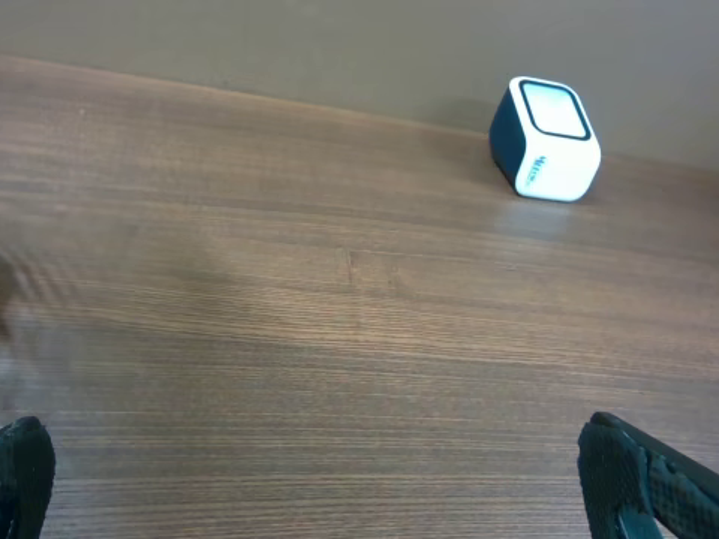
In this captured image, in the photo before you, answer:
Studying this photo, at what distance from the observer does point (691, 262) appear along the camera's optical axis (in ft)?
1.666

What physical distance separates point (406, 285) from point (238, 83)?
1.154 ft

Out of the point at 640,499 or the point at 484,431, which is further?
the point at 484,431

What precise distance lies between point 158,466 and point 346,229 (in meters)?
0.240

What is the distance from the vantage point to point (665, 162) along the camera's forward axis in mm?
715

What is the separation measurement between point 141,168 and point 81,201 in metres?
0.066

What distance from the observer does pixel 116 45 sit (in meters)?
0.523

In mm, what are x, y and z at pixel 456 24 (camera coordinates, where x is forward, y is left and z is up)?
(556, -108, 277)

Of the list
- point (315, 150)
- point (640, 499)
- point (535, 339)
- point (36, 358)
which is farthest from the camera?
point (315, 150)

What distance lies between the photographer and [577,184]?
0.533 m

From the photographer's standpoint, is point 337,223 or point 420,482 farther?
point 337,223

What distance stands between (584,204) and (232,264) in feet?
1.323

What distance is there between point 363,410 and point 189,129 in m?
0.343

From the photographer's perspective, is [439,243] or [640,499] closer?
[640,499]

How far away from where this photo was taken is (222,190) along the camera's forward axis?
41.3 cm

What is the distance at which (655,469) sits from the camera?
7.8cm

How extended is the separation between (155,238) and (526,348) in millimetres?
281

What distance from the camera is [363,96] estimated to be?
59.8 centimetres

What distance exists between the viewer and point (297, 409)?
272 millimetres

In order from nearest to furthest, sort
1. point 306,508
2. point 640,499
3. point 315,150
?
point 640,499 → point 306,508 → point 315,150

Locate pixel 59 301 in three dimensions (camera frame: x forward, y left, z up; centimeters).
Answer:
(28.6, 18.5, -2.0)

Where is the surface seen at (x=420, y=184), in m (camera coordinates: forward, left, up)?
(0.500, -0.061, 0.086)

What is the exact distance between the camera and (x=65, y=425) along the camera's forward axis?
0.758 feet
